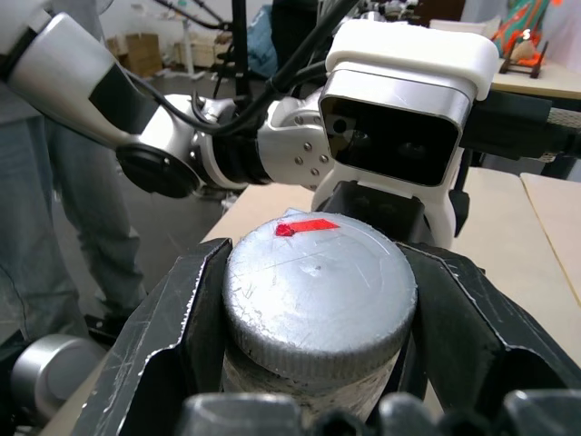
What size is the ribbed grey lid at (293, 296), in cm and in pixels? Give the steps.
True span ≈ 4.2 cm
Edge pixels: (223, 296), (416, 296)
Span in the image = 416 - 223 = 193 px
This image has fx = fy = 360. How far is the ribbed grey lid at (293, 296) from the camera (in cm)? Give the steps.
Depth = focal length * true span / span in the image = 360 * 4.2 / 193 = 7.8 cm
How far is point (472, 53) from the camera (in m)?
0.094
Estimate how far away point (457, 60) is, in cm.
9.4
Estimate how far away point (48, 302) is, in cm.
88.0
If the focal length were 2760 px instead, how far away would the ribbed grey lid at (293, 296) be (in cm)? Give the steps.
Depth = focal length * true span / span in the image = 2760 * 4.2 / 193 = 60.1 cm
